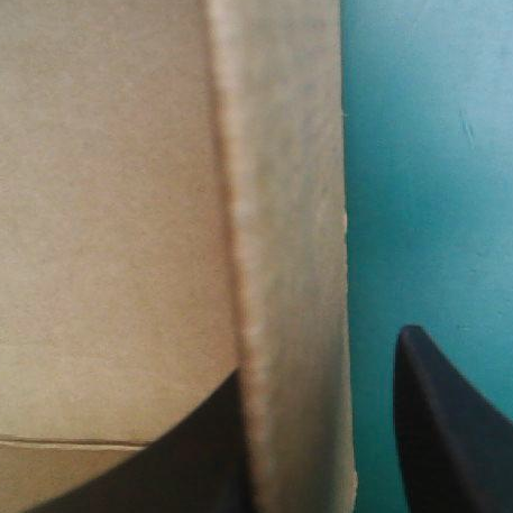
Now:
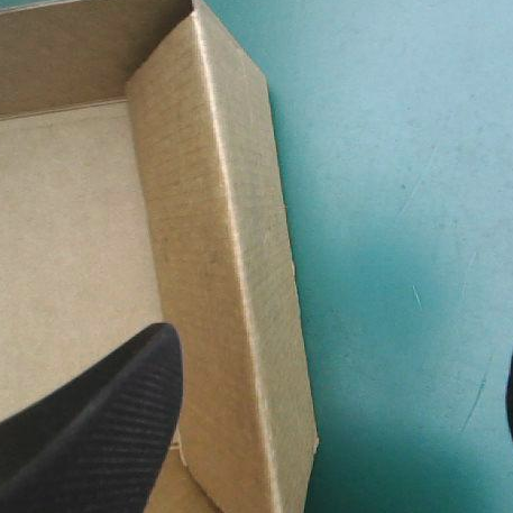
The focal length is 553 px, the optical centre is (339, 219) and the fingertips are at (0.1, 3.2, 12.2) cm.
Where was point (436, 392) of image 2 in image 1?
[488, 279]
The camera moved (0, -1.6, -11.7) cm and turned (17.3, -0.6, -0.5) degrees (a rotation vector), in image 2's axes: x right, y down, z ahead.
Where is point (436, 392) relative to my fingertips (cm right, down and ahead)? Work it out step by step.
Same point in image 1: (488, 279)
Lens distortion: small
Without the rotation = (488, 279) rotated by (-17.3, 0.6, 0.5) degrees = (506, 461)
Shift in x = 506 − 436 = 70 px
Pixels from centre = 506 − 339 = 167 px
Depth = (focal length × move right − pixels from centre × move ahead) ÷ shift = (553 × 0 − 167 × (-11.7)) ÷ 70 = (0 − (-1953.9)) ÷ 70 = 1953.9 ÷ 70 = 27.9 cm
Right of the camera = (x − centre x) × depth ÷ focal length = (436 − 339) × 27.9 ÷ 553 = 4.9 cm
Down from the camera = (y − centre y) × depth ÷ focal length = (392 − 219) × 27.9 ÷ 553 = 8.7 cm
From the fingertips = (right, down, depth) − fingertips = (4.9, 8.7, 27.9) − (0.1, 3.2, 12.2) = (4.8, 5.5, 15.7) cm
Between the fingers? no
